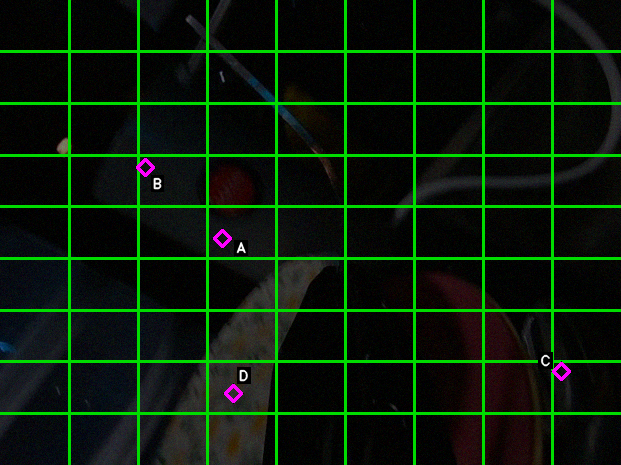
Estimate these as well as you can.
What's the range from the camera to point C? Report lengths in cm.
16.8
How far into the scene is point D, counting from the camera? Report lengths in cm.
26.0
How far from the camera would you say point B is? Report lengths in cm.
26.8
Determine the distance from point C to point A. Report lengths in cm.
23.0
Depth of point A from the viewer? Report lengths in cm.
30.2
